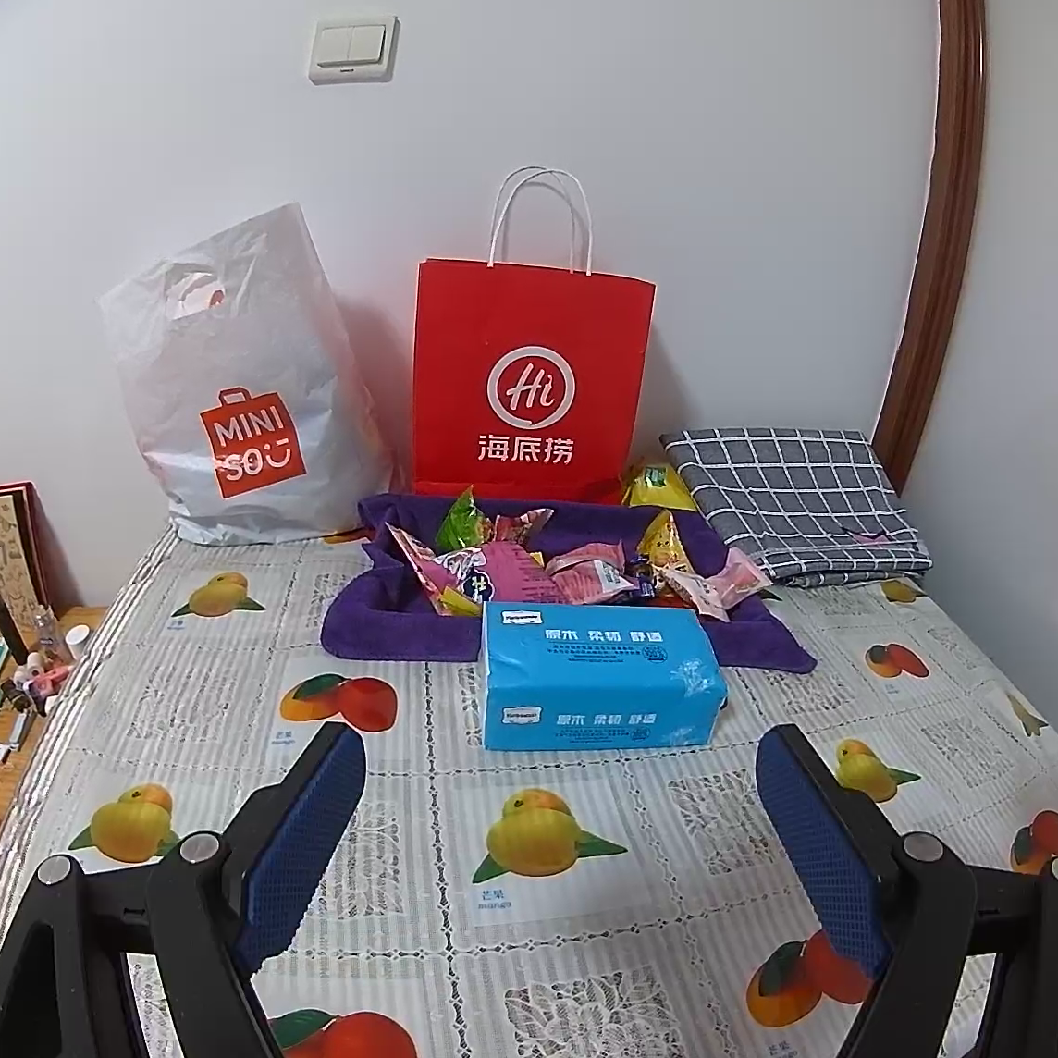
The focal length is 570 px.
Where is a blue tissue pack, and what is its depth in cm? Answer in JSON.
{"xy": [572, 676], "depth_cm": 33.7}
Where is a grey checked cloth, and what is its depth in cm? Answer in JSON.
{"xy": [804, 500], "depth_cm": 66.1}
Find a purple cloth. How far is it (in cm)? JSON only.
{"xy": [383, 618], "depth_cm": 39.5}
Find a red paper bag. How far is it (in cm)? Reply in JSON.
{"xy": [526, 362], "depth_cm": 51.2}
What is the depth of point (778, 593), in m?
0.564
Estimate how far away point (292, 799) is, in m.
0.081
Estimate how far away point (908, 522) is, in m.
0.685
